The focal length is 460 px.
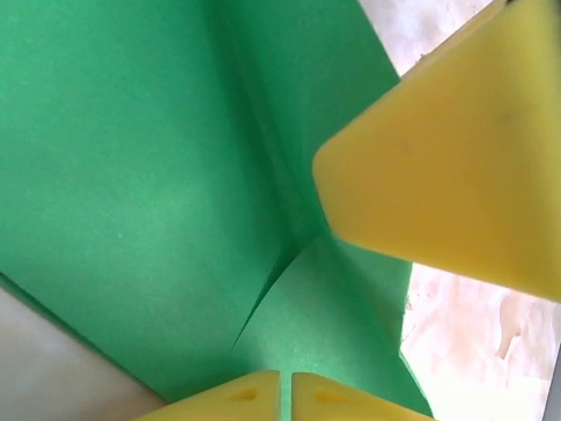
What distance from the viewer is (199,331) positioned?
0.091 meters

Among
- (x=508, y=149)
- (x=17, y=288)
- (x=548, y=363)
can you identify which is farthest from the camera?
(x=548, y=363)

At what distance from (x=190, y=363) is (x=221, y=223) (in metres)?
0.029

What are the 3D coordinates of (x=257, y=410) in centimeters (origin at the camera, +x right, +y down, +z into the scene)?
(-0.4, 3.2, 7.2)

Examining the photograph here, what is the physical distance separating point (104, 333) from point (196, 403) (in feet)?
0.065

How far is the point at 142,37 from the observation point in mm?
88

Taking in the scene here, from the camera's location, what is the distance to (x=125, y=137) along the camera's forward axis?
0.084m

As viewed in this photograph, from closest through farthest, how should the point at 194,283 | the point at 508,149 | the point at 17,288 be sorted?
the point at 508,149 → the point at 17,288 → the point at 194,283

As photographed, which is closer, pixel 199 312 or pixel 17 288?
pixel 17 288

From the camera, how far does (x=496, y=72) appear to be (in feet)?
0.143

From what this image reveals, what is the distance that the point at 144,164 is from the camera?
0.087 metres

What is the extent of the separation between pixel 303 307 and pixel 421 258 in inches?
2.18

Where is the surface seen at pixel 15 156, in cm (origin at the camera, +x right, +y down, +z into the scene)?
(-4.2, -0.8, 7.2)

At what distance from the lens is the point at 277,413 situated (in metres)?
0.074

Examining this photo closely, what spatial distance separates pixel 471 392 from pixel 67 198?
173 millimetres

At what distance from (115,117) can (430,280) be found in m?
0.125

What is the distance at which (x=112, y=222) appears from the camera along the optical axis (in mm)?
81

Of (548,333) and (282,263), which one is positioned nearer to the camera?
(282,263)

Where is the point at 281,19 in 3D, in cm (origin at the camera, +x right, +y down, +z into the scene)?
(0.0, -3.7, 8.9)

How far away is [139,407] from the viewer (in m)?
0.082

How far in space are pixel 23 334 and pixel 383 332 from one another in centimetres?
9.6

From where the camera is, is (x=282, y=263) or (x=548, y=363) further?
(x=548, y=363)

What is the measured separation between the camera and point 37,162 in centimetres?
7.4
